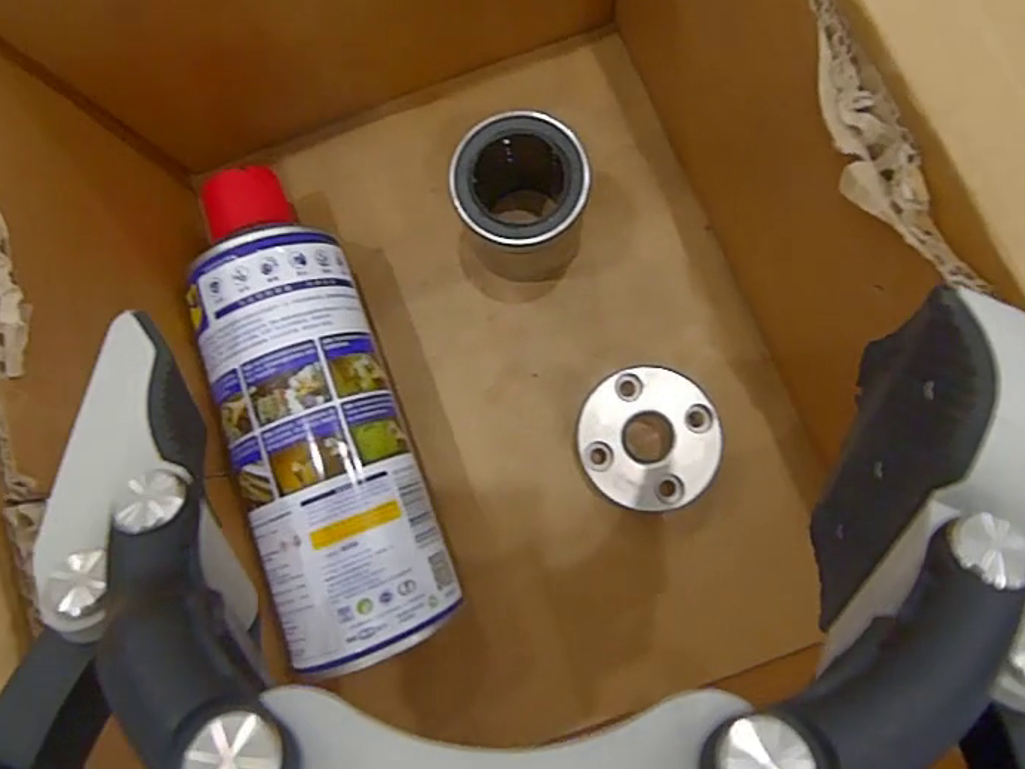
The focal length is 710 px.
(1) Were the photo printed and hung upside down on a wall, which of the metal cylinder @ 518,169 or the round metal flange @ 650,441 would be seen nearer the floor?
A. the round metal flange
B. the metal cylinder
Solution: B
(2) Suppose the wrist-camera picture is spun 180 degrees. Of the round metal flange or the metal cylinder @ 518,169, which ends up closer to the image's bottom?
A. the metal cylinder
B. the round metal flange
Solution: A
